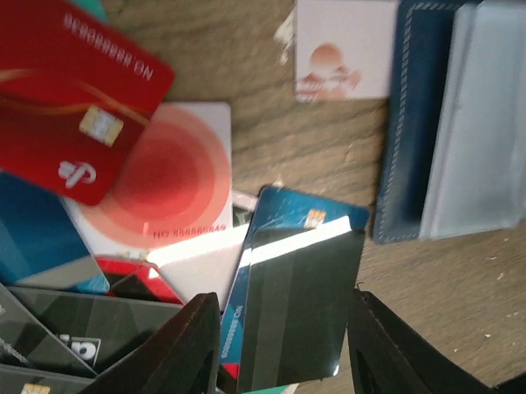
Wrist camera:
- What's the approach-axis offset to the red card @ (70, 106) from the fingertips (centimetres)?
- 3.3 centimeters
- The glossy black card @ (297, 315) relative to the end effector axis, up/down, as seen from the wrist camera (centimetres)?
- Down: 5.2 centimeters
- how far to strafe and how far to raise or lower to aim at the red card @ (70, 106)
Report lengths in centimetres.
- Left: 6.6 centimeters and up: 5.0 centimeters
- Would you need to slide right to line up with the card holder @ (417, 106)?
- Yes
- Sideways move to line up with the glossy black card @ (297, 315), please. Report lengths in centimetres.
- Right: 0.6 centimeters
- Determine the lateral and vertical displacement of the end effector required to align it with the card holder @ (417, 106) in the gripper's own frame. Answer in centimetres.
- Right: 5.4 centimeters and up: 4.3 centimeters
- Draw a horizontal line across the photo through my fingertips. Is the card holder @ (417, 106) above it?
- Yes
